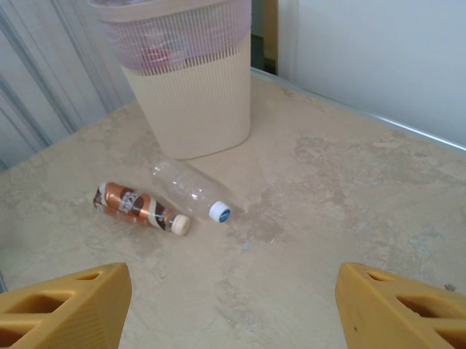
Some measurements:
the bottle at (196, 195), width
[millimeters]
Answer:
67mm
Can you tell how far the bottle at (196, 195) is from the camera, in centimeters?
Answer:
47.0cm
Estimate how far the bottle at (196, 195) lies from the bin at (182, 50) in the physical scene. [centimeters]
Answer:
22.4cm
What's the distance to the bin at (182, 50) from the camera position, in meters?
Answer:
0.421m
